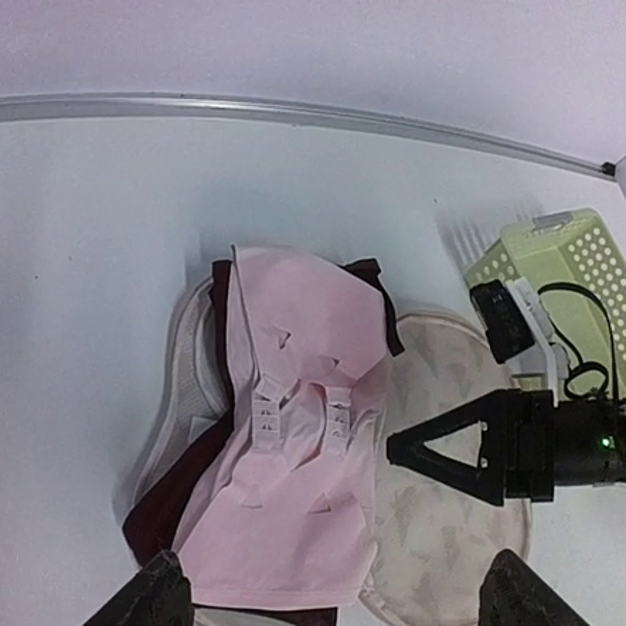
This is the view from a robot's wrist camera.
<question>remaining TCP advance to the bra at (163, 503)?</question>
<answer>15.8cm.</answer>
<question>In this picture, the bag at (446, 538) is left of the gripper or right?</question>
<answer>Right.</answer>
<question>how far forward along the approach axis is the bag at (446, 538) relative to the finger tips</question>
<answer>22.5cm.</answer>
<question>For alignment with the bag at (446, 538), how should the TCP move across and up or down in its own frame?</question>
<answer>Right by 9.6cm; down by 25.6cm.</answer>
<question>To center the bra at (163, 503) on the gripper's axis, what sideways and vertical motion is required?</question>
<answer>Left by 11.9cm; down by 14.3cm.</answer>
